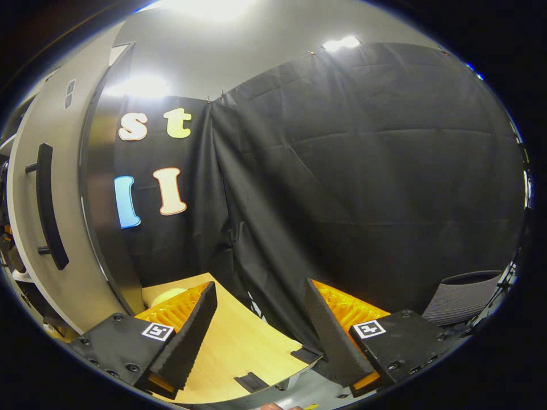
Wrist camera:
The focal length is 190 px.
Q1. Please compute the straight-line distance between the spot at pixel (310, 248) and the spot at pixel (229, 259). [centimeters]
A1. About 58.7 cm

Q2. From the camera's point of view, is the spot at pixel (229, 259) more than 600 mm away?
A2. Yes

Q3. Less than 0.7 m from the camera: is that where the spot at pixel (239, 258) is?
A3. No

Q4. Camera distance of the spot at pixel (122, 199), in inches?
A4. About 25.8 in

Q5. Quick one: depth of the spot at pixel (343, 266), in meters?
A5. About 0.626 m

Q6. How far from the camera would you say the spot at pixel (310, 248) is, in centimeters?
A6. About 72.7 cm

